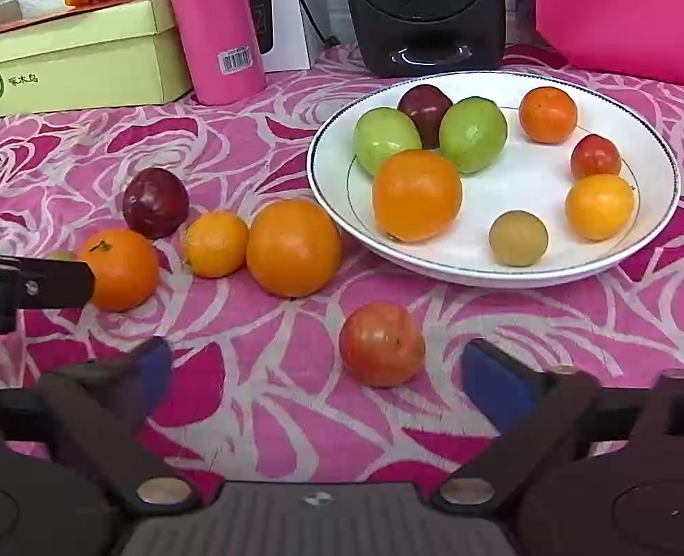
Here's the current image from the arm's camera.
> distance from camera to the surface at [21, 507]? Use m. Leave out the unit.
0.049
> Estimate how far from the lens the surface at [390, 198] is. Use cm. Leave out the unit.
23.3
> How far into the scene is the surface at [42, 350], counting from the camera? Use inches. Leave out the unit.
8.4
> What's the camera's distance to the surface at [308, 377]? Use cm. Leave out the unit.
19.7
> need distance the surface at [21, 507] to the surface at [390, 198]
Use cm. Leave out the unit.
20.4
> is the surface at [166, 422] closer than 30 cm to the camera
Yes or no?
yes
